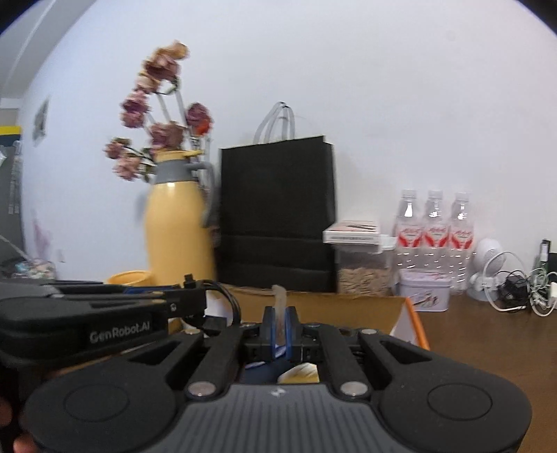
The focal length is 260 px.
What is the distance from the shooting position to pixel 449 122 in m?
0.443

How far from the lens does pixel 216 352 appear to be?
0.248ft

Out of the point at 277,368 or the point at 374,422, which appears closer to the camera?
the point at 374,422

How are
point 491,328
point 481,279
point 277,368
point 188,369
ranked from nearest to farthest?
point 188,369
point 277,368
point 491,328
point 481,279

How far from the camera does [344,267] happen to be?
482 millimetres

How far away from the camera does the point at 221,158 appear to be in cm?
55.7

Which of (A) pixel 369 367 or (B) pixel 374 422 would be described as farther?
(A) pixel 369 367

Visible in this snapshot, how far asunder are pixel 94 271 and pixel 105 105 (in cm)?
79.4

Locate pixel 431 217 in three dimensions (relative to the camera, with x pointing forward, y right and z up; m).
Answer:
(0.487, 0.329, 0.073)

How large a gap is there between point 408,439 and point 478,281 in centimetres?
59.4

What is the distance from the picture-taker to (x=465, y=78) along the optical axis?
392 mm

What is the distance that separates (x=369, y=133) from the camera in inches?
20.52

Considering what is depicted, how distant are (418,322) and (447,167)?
16.04 inches

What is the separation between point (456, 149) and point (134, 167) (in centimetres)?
74.4

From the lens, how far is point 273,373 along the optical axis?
0.239m

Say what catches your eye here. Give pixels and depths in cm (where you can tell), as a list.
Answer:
- cable (226, 306)
- box (410, 321): 28.2 cm
- thin clear plastic strip (280, 299)

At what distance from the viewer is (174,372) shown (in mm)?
63

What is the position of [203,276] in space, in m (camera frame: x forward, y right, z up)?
(0.496, -0.149, -0.050)
